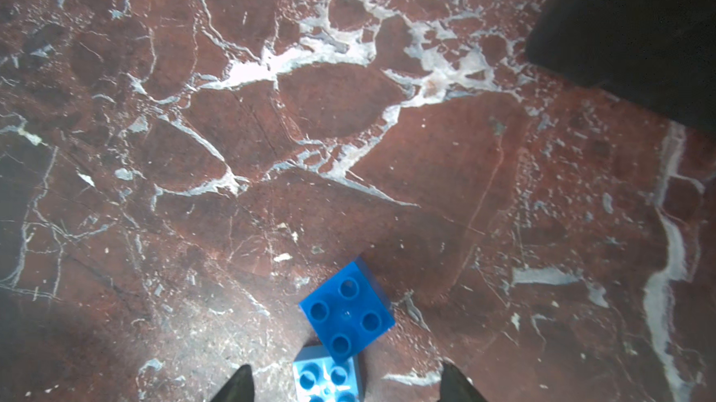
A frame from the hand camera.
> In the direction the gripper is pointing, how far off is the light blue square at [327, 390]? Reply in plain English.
Around 0.027 metres to go.
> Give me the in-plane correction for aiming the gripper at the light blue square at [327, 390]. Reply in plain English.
That's 0.010 metres to the left and 0.048 metres down.
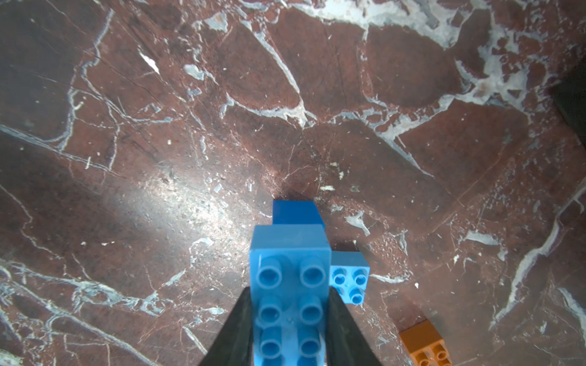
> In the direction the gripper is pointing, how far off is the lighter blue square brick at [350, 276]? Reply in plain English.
Around 0.048 metres to go.
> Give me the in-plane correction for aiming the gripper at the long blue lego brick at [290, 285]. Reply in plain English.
That's 0.000 metres to the right and 0.018 metres up.
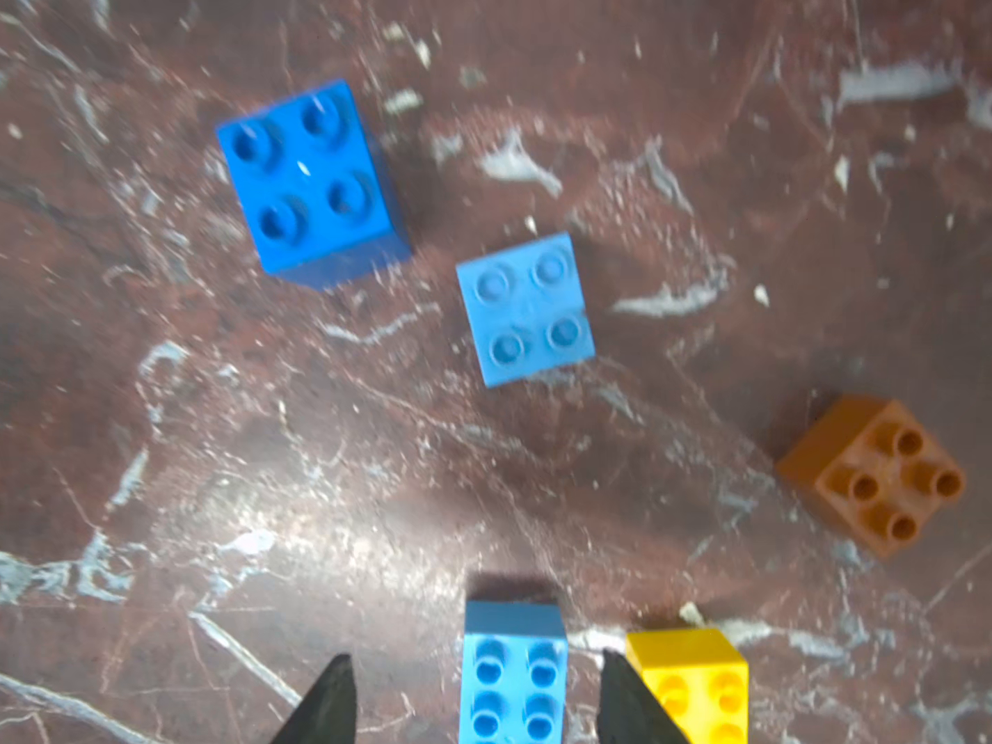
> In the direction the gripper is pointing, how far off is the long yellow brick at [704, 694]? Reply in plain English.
Around 0.030 metres to go.
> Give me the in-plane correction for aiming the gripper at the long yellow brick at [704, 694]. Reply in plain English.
That's 0.069 metres to the right and 0.048 metres down.
